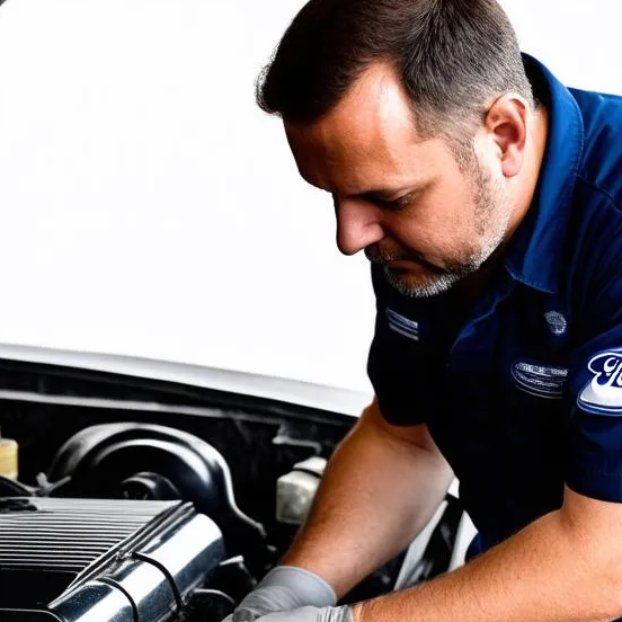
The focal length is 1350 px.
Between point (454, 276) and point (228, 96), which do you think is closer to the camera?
point (454, 276)

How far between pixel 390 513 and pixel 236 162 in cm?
350

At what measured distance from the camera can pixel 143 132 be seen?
519cm

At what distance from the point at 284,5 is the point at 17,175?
125 cm

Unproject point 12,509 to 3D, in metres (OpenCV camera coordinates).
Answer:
(-0.37, 0.25, 1.67)

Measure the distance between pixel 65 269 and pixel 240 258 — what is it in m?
0.72

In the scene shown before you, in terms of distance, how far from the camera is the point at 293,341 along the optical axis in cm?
514

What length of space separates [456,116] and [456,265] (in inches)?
7.2

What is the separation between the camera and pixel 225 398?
214cm

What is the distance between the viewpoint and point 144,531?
158 centimetres

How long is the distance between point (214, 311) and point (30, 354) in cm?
286

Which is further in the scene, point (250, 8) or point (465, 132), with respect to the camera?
point (250, 8)

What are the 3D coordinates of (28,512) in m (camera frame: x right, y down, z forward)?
(-0.35, 0.25, 1.64)

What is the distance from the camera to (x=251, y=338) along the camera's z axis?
5.19 m

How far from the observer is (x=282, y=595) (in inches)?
63.0

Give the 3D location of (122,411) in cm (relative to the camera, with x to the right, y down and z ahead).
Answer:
(-30, 16, 212)

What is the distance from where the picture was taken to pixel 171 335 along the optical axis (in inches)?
207

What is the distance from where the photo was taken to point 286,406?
2131 mm

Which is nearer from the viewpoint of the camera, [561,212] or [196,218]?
[561,212]

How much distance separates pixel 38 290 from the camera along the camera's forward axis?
211 inches

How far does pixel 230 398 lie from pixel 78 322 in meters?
3.29
